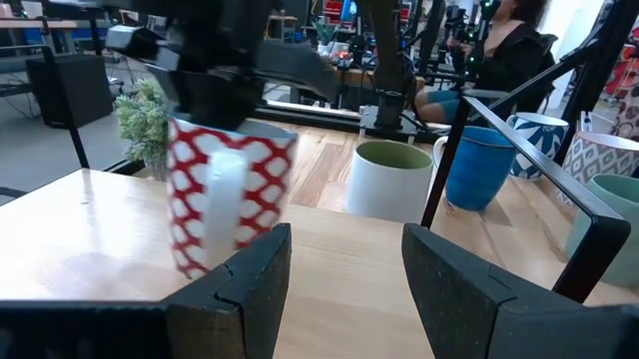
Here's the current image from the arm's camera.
Move the end effector until it points at the mug at <227, 166> — how far in each direction, sideways and vertical in cm? -> 6 left / 1 up
What's the remaining forward stroke to the mug at <227, 166> in cm? Digits only. -> 6
